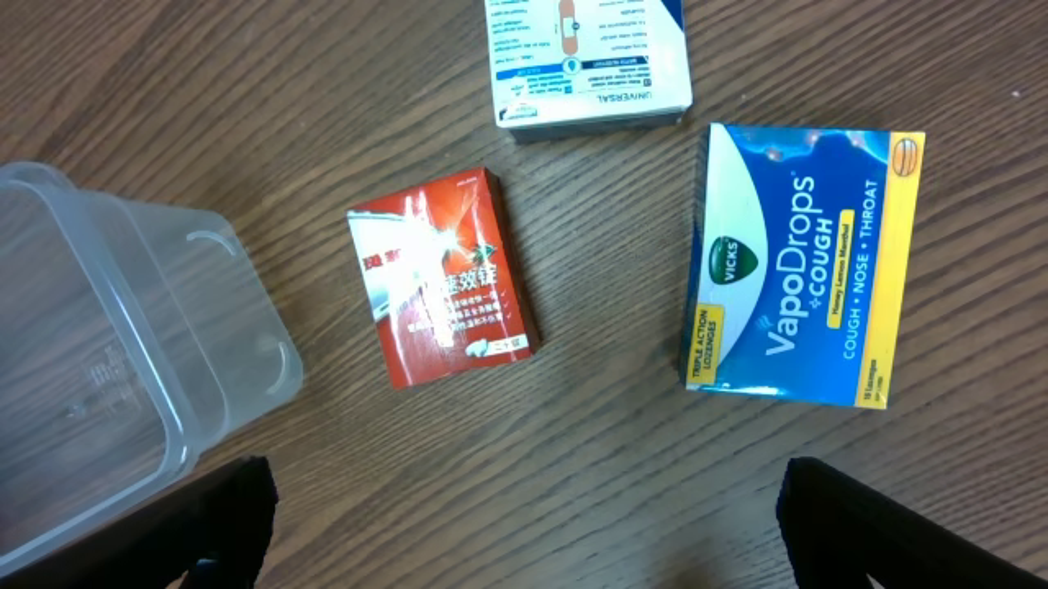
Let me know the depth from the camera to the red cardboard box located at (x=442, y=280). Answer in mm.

237

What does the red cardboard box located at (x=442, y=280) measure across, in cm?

7.1

